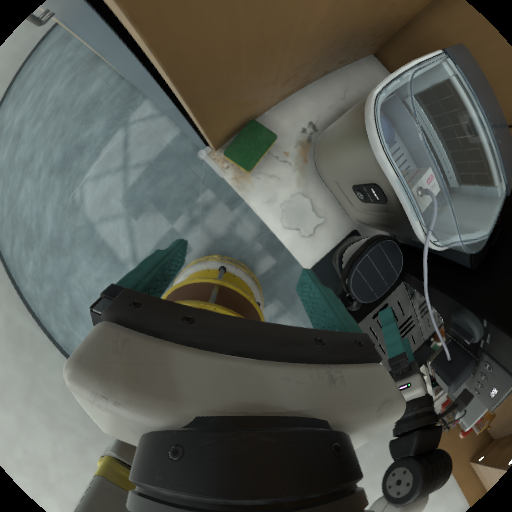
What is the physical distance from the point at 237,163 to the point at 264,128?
0.089 m

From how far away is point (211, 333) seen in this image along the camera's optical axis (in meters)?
0.061

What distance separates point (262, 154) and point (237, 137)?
5.9 cm

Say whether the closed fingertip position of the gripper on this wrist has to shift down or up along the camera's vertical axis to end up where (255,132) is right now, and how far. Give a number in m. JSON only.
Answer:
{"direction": "up", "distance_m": 0.244}

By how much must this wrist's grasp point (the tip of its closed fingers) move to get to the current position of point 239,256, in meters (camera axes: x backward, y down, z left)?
(-1.120, -0.006, 0.097)

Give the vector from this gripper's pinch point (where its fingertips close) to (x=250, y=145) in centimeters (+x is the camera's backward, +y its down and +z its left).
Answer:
(-15.1, -21.8, -0.1)

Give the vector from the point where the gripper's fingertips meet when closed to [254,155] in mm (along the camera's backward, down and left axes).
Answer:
(-157, -198, -8)

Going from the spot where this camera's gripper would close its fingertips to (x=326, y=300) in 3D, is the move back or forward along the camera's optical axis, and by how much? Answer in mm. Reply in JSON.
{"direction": "back", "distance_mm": 52}

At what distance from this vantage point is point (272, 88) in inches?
9.83

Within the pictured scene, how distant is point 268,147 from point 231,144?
7.0 cm

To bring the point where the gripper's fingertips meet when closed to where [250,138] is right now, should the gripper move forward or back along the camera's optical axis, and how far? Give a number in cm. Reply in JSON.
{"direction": "forward", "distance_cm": 14.7}

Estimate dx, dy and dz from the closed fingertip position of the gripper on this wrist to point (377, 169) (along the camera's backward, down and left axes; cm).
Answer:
(-1.2, -11.6, -16.1)

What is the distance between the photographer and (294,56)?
176 millimetres

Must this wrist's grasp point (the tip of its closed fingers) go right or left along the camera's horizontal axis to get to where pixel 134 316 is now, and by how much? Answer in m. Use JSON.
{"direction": "left", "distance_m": 0.029}

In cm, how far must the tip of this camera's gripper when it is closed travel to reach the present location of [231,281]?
96.8

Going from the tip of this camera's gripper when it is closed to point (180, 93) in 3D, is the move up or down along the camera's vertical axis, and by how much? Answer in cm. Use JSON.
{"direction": "up", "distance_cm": 16.2}

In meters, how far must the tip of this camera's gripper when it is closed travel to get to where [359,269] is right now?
0.226

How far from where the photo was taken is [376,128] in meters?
0.160

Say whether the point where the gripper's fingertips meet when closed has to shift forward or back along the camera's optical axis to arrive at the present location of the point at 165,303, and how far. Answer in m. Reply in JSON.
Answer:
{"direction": "back", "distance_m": 0.117}

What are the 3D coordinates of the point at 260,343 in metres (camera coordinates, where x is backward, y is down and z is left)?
(-0.063, 0.030, -0.002)
